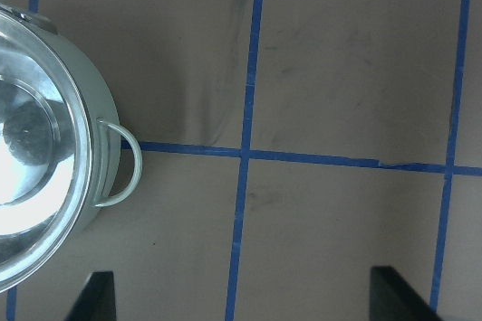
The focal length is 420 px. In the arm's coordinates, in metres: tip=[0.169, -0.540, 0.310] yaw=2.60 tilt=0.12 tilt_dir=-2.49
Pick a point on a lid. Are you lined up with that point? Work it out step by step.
Lid: at (3, 144)
Spot straight below the gripper: (208, 180)
Error right in the picture ≈ -0.203 m
Error up in the picture ≈ 0.045 m
Picture right, in the arm's axes = (cos(yaw), sin(yaw)) = (cos(2.60), sin(2.60)) = (-0.857, 0.516)
Picture up, in the arm's axes = (-sin(yaw), cos(yaw)) = (-0.516, -0.857)
Move = error right * picture right + error up * picture up = -0.203 * (-0.857, 0.516) + 0.045 * (-0.516, -0.857) = (0.151, -0.143) m
New position = tip + move = (0.169, -0.540) + (0.151, -0.143) = (0.320, -0.683) m
Length of the move = sqrt(0.151^2 + (-0.143)^2) = 0.208 m
Lined up (within 0.02 m)? 0.208 >= 0.02, so no
